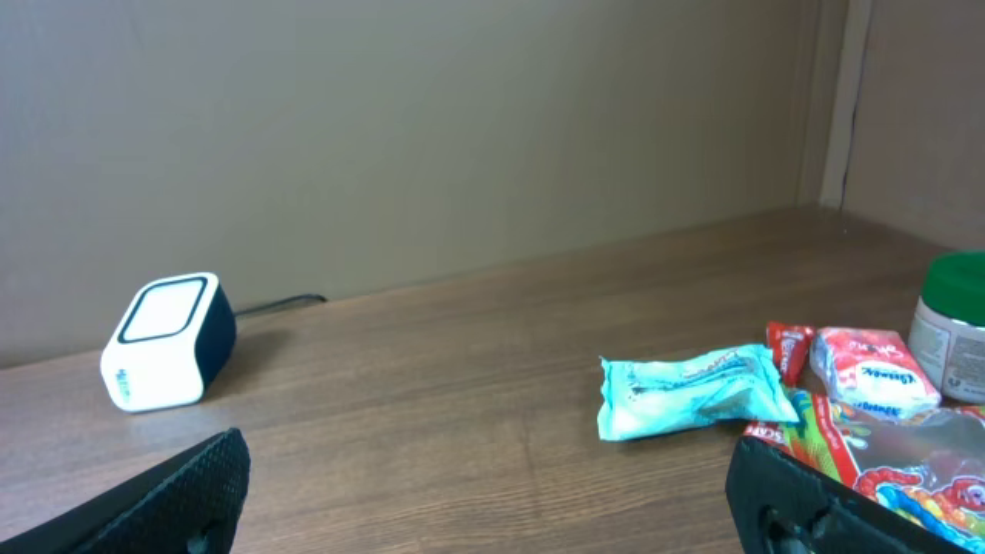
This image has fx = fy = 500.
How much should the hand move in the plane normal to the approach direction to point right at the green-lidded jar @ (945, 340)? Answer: Right: 29.7 cm / down: 10.2 cm.
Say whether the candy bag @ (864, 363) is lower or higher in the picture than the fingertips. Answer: Higher.
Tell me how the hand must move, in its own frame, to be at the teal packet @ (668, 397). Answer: Right: 11.9 cm / down: 14.1 cm / forward: 19.7 cm.
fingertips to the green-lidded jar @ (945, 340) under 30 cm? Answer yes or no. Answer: No.
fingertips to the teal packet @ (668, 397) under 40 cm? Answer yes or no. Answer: Yes.
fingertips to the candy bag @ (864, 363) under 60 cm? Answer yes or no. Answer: Yes.
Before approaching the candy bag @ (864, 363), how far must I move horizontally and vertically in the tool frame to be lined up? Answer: Right: 25.1 cm / down: 12.1 cm.
